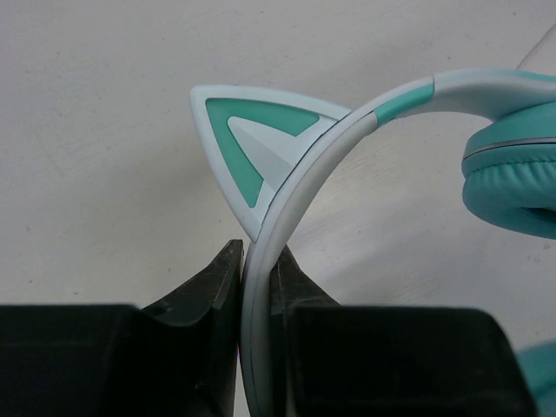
| camera depth of the surface at (424, 303) | 31.9 centimetres |
| the pointed cat ear near (261, 143) camera depth | 10.9 centimetres |
| camera depth of the surface at (86, 21) | 35.6 centimetres |
